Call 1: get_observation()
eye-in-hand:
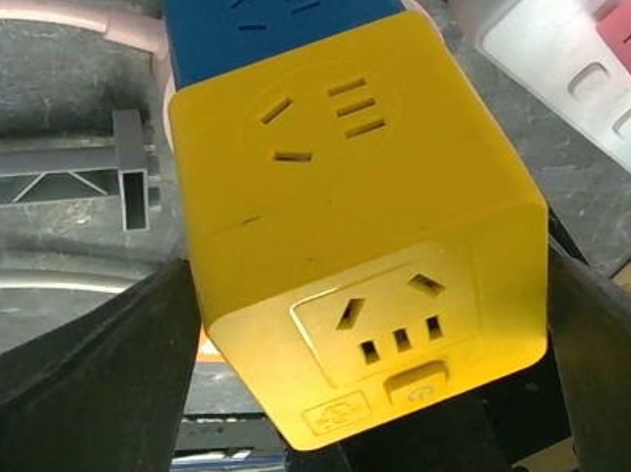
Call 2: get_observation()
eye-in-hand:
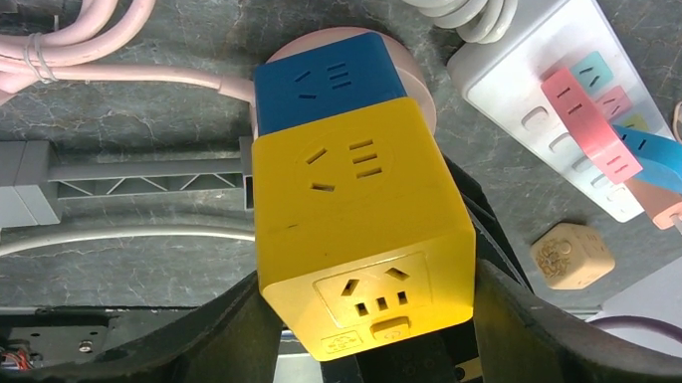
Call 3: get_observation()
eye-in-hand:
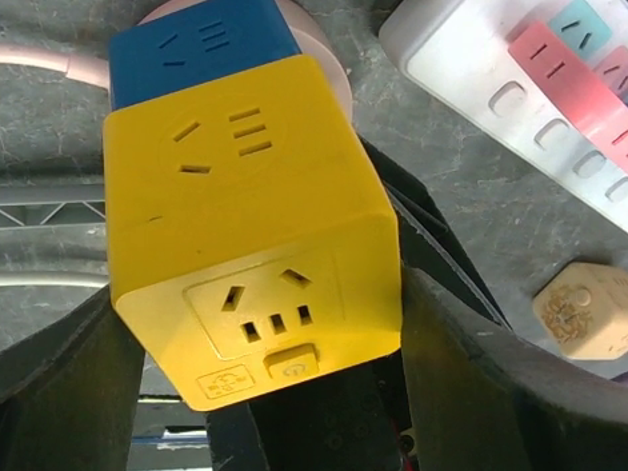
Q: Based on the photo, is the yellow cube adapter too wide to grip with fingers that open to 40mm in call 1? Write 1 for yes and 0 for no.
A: 1
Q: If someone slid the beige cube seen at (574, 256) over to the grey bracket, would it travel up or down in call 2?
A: Up.
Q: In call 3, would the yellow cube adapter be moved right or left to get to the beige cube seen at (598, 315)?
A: Right.
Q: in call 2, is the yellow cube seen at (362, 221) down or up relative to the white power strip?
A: Down.
